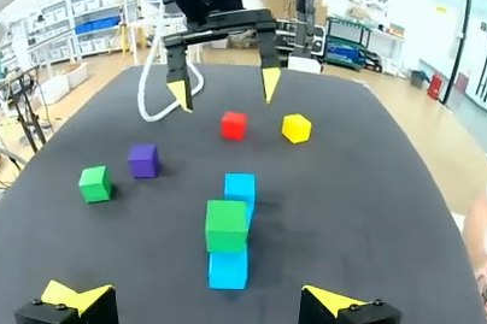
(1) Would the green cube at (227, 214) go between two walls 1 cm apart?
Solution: no
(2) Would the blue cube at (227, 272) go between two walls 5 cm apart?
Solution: yes
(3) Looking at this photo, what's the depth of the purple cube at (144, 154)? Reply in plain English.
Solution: That's 29.2 cm.
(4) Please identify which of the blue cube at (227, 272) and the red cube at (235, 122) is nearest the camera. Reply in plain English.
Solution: The blue cube, it seems.
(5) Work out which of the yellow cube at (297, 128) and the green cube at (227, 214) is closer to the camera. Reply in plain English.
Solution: Going with the green cube.
